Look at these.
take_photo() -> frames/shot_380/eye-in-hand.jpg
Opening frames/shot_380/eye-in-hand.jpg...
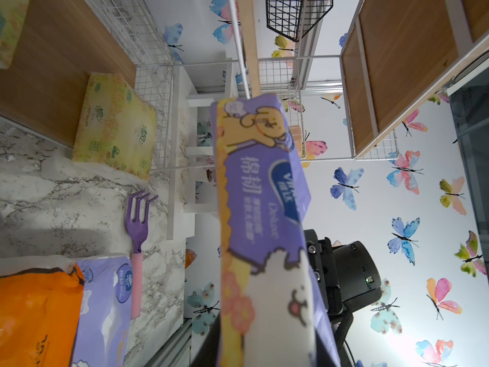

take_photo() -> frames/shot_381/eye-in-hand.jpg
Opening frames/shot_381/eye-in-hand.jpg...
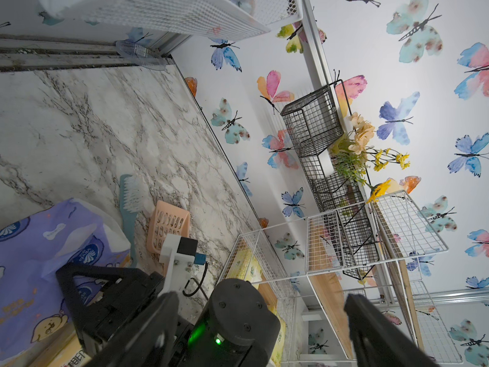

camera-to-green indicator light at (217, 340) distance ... 15.6 cm
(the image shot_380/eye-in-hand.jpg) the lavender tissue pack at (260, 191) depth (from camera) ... 6.6 cm
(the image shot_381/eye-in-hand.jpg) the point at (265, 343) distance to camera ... 15.6 cm
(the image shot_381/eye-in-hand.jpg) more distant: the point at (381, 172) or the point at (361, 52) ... the point at (381, 172)
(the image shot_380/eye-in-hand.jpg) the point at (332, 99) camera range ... 74.8 cm
